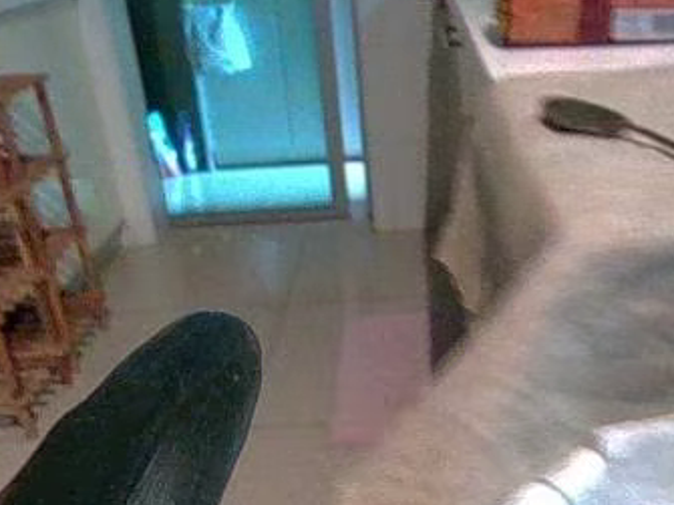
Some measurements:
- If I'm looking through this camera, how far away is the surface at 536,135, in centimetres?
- It's roughly 43.1cm from the lens.
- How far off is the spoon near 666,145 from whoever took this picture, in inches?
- I'd say 15.4in.
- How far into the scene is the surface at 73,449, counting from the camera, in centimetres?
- Close to 7.2cm.
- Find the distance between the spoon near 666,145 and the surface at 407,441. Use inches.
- Straight line: 7.7in.
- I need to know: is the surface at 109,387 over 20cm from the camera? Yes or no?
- no
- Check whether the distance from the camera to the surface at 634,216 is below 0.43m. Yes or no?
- yes
